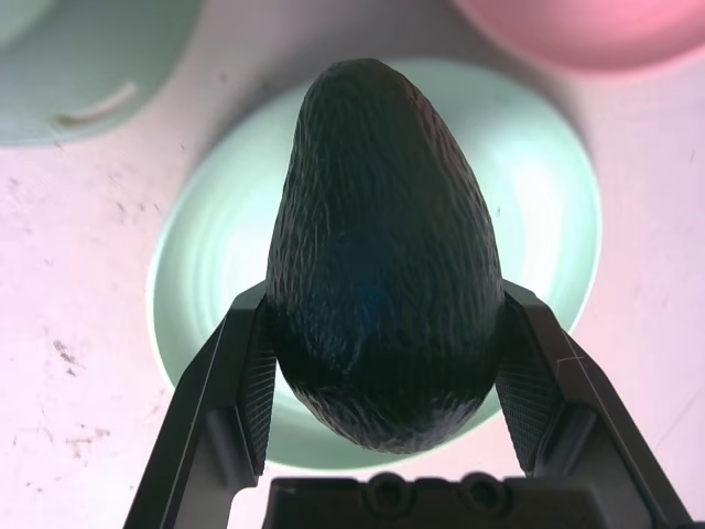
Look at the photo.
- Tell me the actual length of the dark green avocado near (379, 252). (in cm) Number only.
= 8.4
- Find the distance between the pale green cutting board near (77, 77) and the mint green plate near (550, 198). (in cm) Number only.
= 17.6
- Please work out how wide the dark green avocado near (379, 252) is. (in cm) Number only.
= 5.1
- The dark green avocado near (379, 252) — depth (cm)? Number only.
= 8.5
